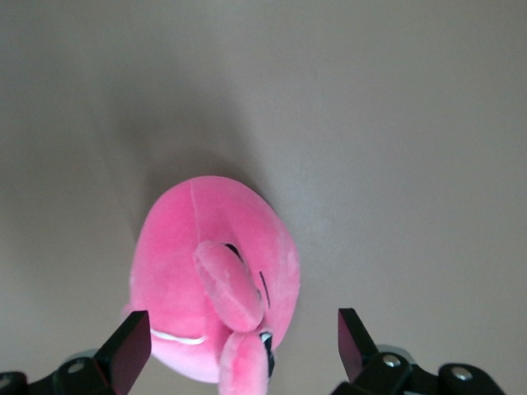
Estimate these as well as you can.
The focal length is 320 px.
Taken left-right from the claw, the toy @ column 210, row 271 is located 2.4 centimetres left.
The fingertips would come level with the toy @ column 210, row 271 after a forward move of 4.1 centimetres.
